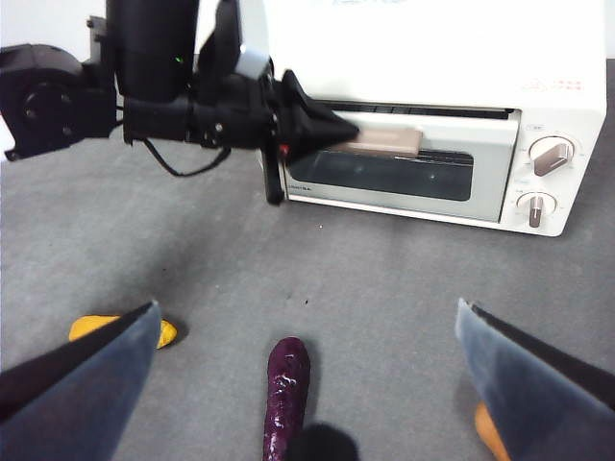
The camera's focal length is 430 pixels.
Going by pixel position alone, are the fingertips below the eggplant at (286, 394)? no
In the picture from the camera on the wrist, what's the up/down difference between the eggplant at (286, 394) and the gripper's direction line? down: 23.4 centimetres
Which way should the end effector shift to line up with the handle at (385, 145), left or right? right
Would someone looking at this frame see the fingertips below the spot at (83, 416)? no
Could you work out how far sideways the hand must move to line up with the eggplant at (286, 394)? left: 2.7 centimetres
